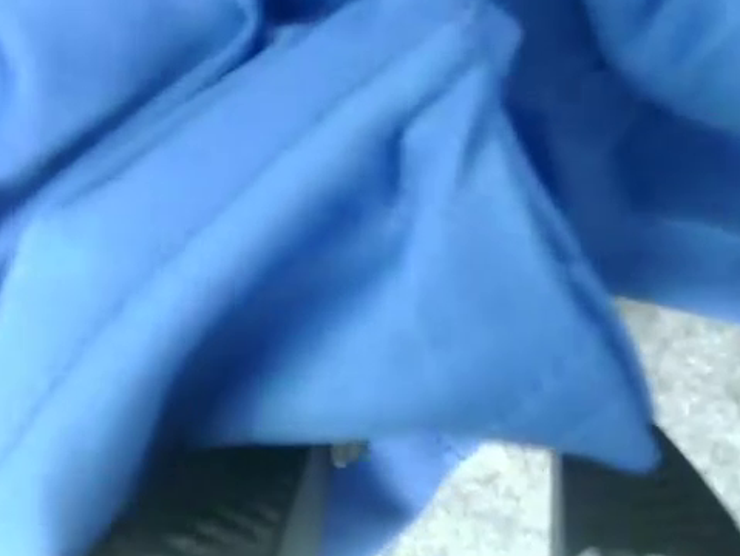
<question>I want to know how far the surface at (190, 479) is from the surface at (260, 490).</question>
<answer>Best guess: 0.01 m.</answer>
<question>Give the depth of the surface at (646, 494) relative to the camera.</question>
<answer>About 0.09 m.</answer>
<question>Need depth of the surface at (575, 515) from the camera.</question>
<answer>Its depth is about 0.09 m.</answer>
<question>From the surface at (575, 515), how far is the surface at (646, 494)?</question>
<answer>Around 0.01 m.</answer>
